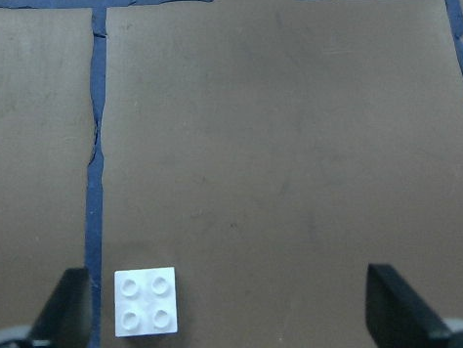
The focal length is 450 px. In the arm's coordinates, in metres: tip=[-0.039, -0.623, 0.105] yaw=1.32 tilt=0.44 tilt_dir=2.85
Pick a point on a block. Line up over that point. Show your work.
Block: pixel (146, 311)
Going straight down, the gripper lands at: (211, 273)
Offset right in the picture ≈ -0.036 m
Offset up in the picture ≈ -0.017 m
Picture right, in the arm's axes = (cos(yaw), sin(yaw)) = (cos(1.32), sin(1.32)) = (0.248, 0.969)
Picture up, in the arm's axes = (-sin(yaw), cos(yaw)) = (-0.969, 0.248)
Move = offset right * picture right + offset up * picture up = -0.036 * (0.248, 0.969) + (-0.017) * (-0.969, 0.248) = (0.008, -0.039) m
Target = tip + move = (-0.039, -0.623) + (0.008, -0.039) = (-0.031, -0.662) m
Length of the move = sqrt(0.008^2 + (-0.039)^2) = 0.040 m
Lined up before the move (within 0.02 m)? 0.040 >= 0.02, so no
